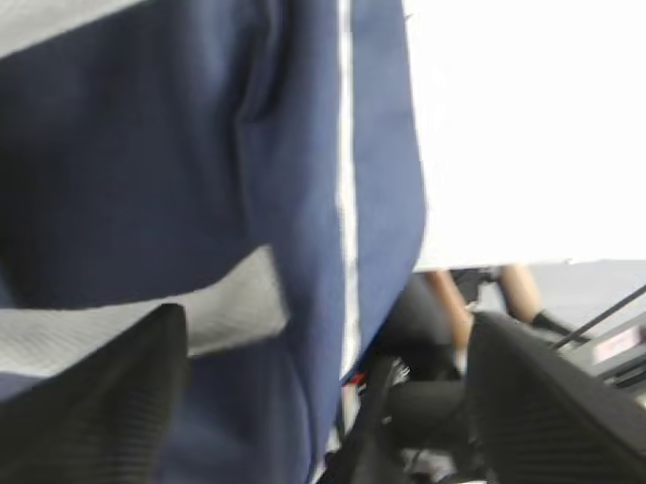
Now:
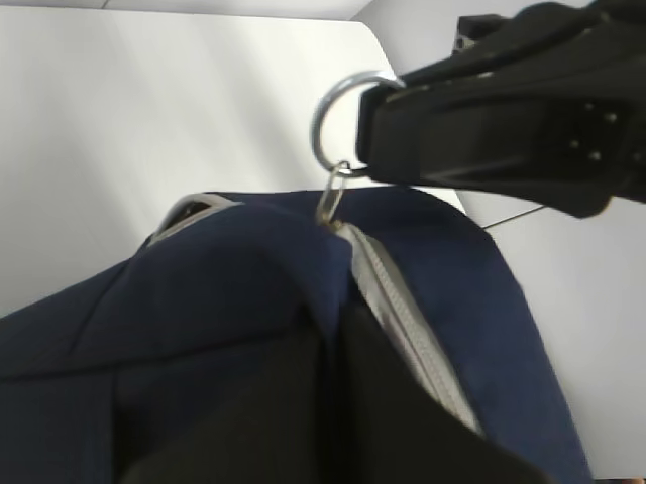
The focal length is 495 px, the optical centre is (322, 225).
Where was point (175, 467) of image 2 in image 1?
on the gripper
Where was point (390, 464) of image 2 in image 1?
on the gripper
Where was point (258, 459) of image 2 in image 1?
on the gripper
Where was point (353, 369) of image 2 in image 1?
on the gripper
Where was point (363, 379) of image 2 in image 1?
on the gripper
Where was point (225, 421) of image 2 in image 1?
on the gripper
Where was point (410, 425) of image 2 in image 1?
on the gripper
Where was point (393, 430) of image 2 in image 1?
on the gripper
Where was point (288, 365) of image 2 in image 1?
on the gripper
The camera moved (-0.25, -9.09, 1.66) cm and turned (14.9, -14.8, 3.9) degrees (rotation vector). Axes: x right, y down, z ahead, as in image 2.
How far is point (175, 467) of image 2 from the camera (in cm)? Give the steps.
In image 1: it moves with the camera, so can't triangulate
Depth ≈ 5.6 cm
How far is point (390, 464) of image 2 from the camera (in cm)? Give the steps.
In image 1: it moves with the camera, so can't triangulate
Depth ≈ 5.9 cm
